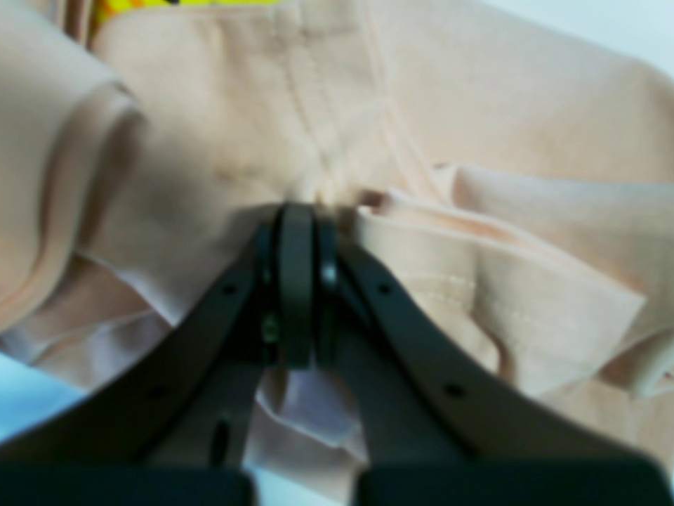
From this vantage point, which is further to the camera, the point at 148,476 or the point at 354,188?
the point at 354,188

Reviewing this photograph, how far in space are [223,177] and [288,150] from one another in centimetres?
2.2

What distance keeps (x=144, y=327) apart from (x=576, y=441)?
0.125m

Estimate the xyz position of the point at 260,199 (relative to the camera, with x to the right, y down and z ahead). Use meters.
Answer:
(-0.024, -0.016, 0.118)

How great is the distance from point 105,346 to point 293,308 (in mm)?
84

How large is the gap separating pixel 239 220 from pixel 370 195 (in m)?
0.044

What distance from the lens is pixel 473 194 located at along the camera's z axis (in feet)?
0.451

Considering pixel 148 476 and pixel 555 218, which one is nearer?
pixel 148 476

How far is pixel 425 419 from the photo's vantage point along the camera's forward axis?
0.059 metres

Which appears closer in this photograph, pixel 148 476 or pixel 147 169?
pixel 148 476

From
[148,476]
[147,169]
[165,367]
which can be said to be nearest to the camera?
[148,476]

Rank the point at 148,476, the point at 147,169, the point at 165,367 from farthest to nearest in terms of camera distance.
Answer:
the point at 147,169
the point at 165,367
the point at 148,476

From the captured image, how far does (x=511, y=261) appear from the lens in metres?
0.123

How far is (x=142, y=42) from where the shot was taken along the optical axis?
113mm

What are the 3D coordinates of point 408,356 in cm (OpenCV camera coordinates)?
(1.2, 1.8, 6.7)

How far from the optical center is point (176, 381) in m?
0.058

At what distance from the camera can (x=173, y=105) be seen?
11.3 centimetres

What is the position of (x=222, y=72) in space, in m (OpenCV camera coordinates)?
(-0.036, -0.056, 0.118)

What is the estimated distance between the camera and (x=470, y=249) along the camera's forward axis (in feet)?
0.403

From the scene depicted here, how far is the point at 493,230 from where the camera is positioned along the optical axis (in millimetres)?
125

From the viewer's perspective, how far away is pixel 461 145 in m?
0.146

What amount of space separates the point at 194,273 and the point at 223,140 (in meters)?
0.042
